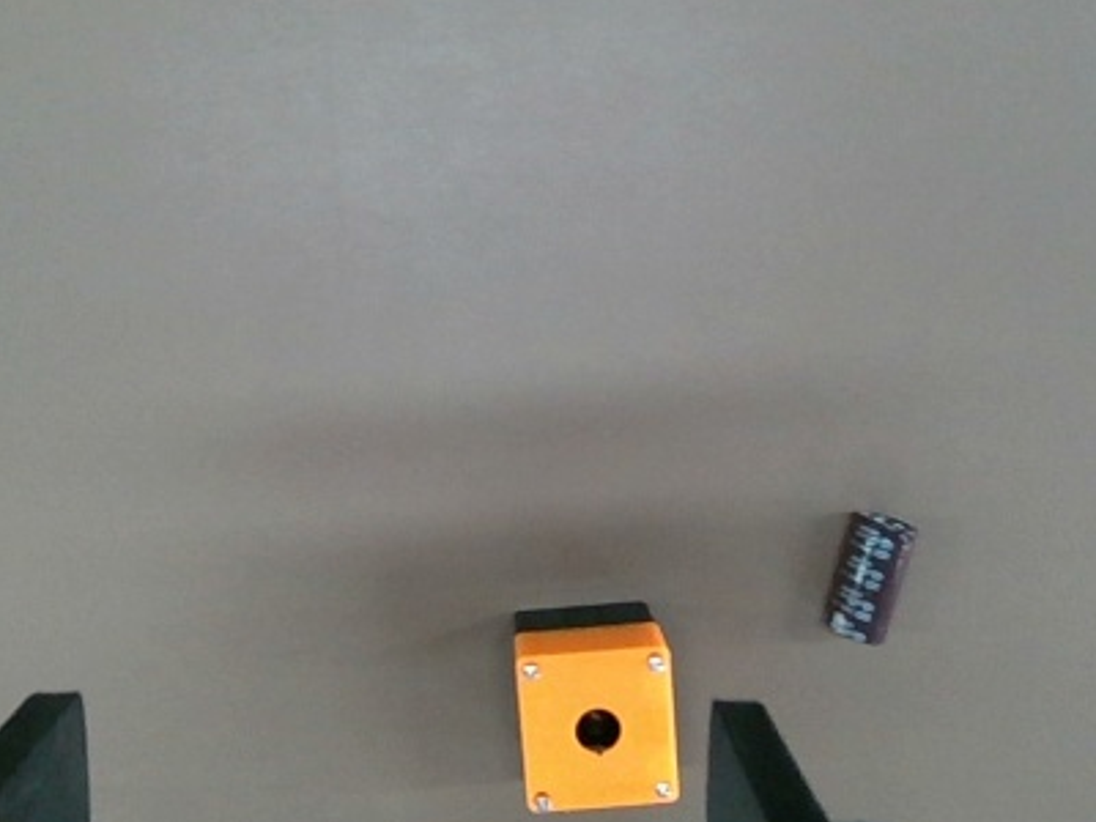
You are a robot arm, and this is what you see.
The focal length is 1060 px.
Guess the length of the small dark cylinder at pixel 869,574. Measure in millimeters. Leave out the unit.
64

Give me the width of the small dark cylinder at pixel 869,574, please. Measure in millimeters. Leave out the unit.
31

I'd like the distance from the camera to the small dark cylinder at pixel 869,574. Measure in millimeters. Leave out the unit.
529

